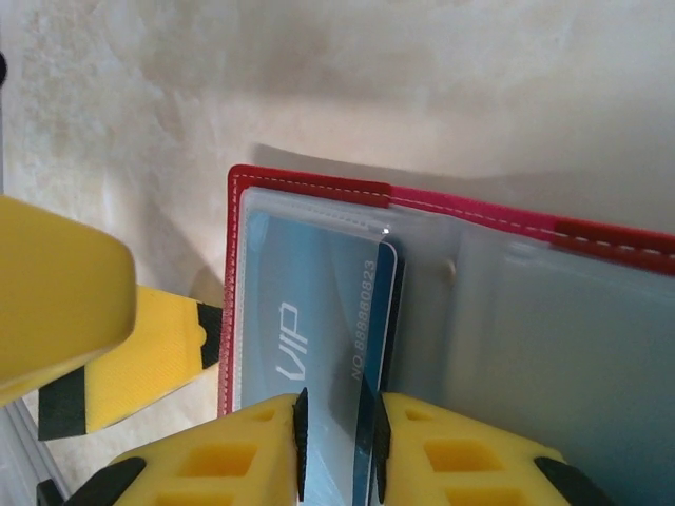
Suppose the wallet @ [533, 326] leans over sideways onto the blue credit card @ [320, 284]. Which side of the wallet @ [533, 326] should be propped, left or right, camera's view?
left
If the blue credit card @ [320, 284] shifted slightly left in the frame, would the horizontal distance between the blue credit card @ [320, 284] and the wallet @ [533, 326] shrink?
no
